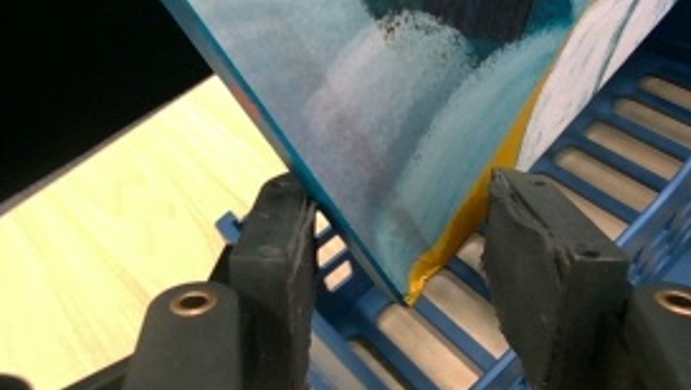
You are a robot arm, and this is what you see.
Depth check: is the spot at [474, 112] in front of the spot at [125, 282] from the camera's point of view? Return a boolean.
true

what is distance of the spot at [502, 181] to the camera
(Unit: m) Tell me briefly.
Maybe 0.10 m.

From the camera, how far is the spot at [241, 41]? (Unit: m) Tell me briefly.
The camera is 0.07 m from the spot at [241, 41].

The spot at [674, 125] or the spot at [287, 383], farther from camera? Tell me briefly.
The spot at [674, 125] is further away.

what is distance of the spot at [570, 343] to the camera
(Unit: m) Tell me briefly.
Maybe 0.07 m.

Taking depth into account, what's the distance between the spot at [474, 112] and the spot at [570, 343]? (Unit: m) Tell me briefly.
I get 0.04 m.

Give the 3D distance separating the spot at [502, 181] and the spot at [287, 383]. (Unit: m) Tell me briefly.
About 0.05 m, straight-line.

How far does the spot at [241, 41] sit from the spot at [125, 282]? (Unit: m) Tell me briefly.
It's about 0.23 m.

